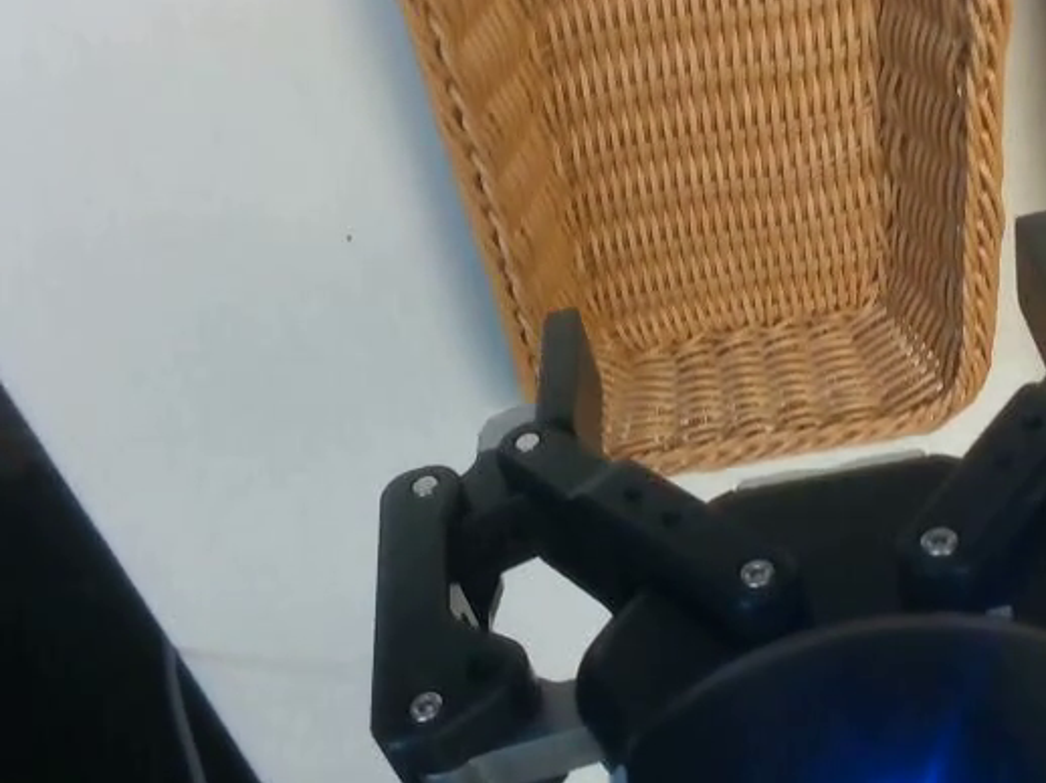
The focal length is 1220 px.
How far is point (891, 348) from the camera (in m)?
0.552
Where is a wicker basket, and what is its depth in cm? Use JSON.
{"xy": [729, 154], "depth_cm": 50.7}
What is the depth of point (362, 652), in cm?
73.0
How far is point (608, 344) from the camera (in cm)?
56.6
